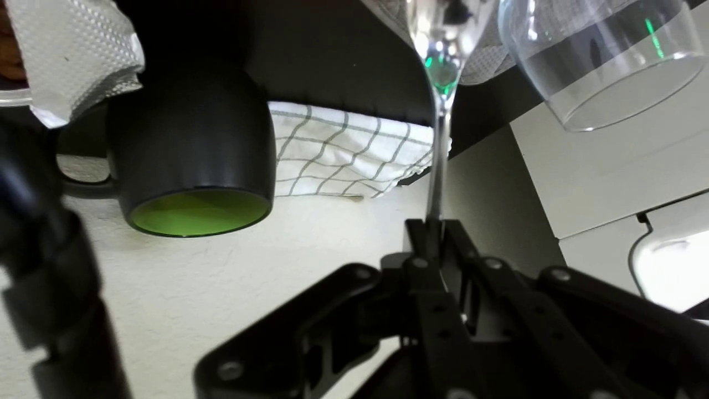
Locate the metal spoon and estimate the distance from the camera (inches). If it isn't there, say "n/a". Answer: (441, 150), 6.2 inches
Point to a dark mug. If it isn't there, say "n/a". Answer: (191, 150)
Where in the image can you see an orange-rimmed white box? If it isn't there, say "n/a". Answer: n/a
